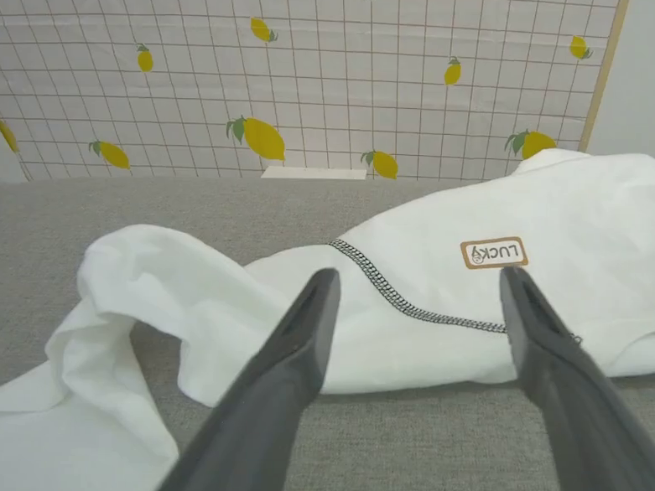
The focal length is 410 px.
A string stretched from the point at (335,157) to the point at (325,103) would measure twelve centimetres.
The distance from the camera to the point at (609,196) is twenty-seven centimetres.
From the point at (319,484) to the point at (201,152) it is ninety centimetres.
